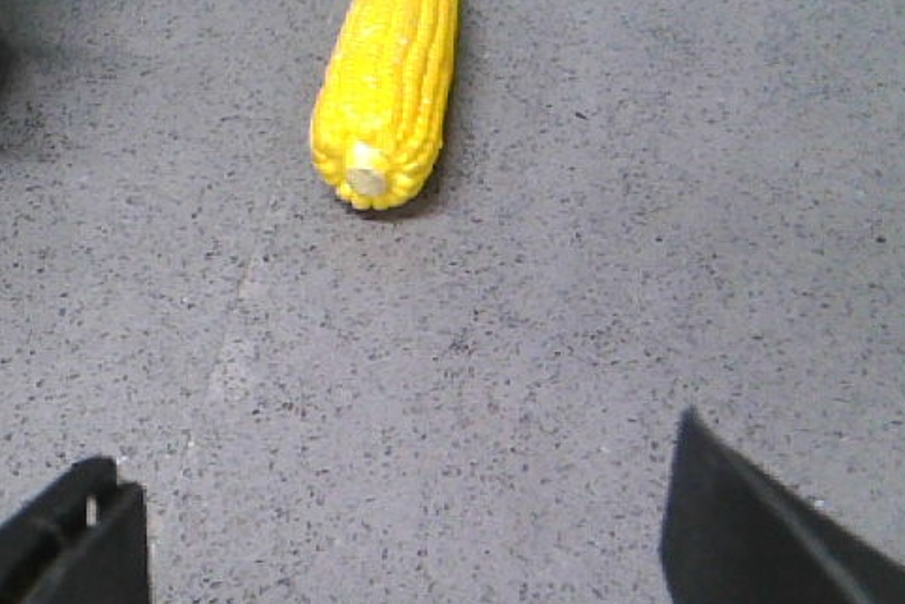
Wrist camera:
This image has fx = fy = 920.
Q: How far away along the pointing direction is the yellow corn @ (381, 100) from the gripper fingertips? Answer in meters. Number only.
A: 0.245
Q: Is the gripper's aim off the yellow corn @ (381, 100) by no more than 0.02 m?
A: yep
